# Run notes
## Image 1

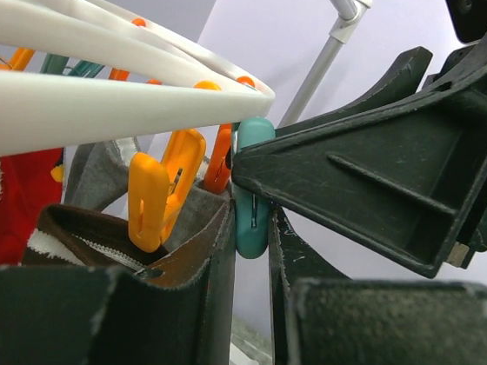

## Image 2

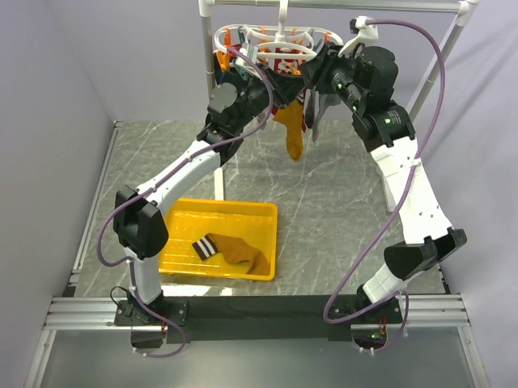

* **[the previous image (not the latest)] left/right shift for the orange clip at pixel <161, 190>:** 0.033 m to the left
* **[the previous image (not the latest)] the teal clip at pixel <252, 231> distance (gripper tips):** 0.020 m
